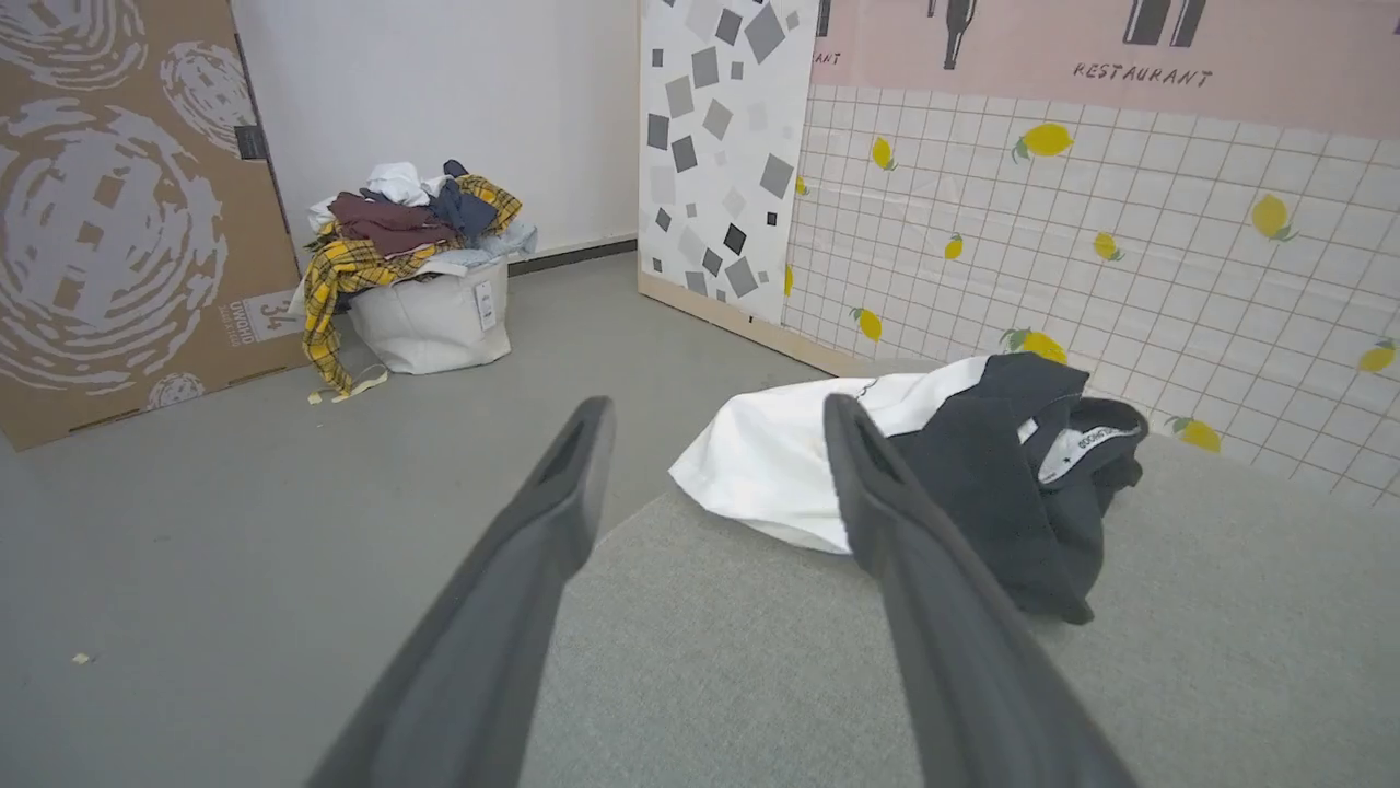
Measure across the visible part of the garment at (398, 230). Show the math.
Real span ≈ 21.0 cm
Endpoints: (336, 218), (444, 240)
Apparent span = √((444 − 336)² + (240 − 218)²) = 110 px
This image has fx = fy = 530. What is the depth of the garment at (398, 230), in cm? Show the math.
Distance = focal length × real span / apparent span = 530 × 21.0 / 110 = 101.2 cm
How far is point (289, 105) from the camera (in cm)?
119.6
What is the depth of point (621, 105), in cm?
180.8
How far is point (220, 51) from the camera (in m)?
0.898
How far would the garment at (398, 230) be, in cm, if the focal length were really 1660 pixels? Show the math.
Distance = focal length × real span / apparent span = 1660 × 21.0 / 110 = 316.9 cm
